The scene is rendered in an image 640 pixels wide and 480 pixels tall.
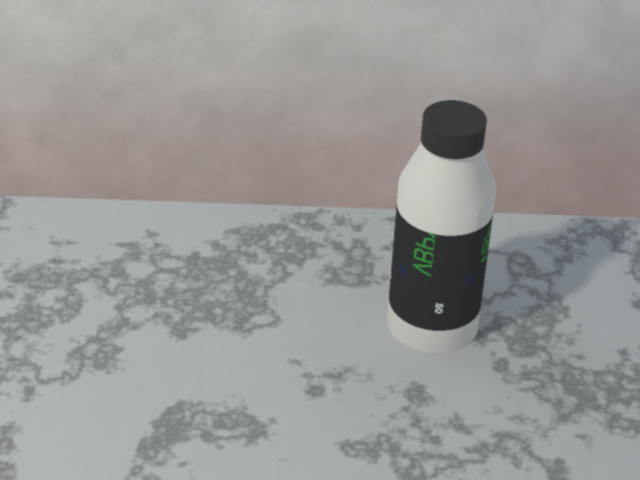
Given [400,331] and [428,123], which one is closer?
[428,123]

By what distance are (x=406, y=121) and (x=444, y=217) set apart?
0.696 feet

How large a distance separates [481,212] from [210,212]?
0.625 feet

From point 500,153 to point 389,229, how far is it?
0.12m

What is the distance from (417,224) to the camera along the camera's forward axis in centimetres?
76.7

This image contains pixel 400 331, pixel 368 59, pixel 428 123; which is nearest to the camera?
pixel 428 123

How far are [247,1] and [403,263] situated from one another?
208 mm

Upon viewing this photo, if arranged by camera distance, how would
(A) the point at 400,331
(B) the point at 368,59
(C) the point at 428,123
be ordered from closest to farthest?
(C) the point at 428,123
(A) the point at 400,331
(B) the point at 368,59

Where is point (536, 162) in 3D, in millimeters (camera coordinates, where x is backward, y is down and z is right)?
(-980, -47, 132)

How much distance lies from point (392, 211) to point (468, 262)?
0.427 ft

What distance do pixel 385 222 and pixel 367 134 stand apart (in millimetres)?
91

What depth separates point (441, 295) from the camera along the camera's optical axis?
78.8cm

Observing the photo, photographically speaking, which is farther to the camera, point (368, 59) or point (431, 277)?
point (368, 59)

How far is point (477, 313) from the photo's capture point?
0.81 meters

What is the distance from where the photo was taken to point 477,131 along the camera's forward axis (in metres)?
0.74

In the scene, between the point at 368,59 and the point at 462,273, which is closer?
the point at 462,273

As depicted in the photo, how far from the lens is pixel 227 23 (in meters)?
0.92

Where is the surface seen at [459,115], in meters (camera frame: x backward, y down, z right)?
(-0.753, -0.058, 0.065)

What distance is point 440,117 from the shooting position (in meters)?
0.75

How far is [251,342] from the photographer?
81.3 cm

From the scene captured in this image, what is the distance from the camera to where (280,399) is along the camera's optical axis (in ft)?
2.56

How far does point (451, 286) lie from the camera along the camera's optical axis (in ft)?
2.58

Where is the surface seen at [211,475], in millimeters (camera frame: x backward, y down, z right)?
(-741, 108, -50)
